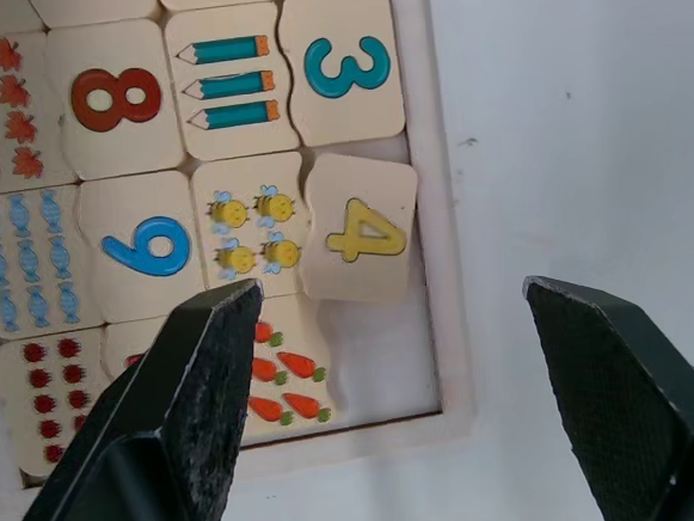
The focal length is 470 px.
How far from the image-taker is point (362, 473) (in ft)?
0.436

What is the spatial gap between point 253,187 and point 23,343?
0.232 feet

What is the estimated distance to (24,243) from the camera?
11.5cm

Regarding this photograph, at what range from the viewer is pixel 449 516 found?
0.449 ft

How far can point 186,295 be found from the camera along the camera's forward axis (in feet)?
0.390

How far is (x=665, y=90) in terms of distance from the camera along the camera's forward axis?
0.126 m

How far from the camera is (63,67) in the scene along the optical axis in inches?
4.36

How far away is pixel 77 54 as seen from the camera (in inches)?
4.36

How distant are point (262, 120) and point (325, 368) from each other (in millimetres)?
66

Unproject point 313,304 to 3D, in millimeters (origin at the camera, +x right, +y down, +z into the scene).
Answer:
(-9, 11, 122)

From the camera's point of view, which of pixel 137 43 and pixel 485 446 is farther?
pixel 485 446

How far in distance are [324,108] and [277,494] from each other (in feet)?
0.348

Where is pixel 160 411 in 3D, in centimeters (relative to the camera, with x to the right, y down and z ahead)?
(-2.4, 1.9, 6.0)

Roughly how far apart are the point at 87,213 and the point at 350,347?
7.4 centimetres

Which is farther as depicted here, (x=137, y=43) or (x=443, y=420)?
(x=443, y=420)

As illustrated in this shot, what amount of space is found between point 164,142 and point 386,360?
80 mm

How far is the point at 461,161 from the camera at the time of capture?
0.124 metres

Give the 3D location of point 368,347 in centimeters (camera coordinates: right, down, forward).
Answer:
(0.6, 2.3, 12.7)

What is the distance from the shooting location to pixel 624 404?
0.069 meters

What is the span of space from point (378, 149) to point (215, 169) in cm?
4.1
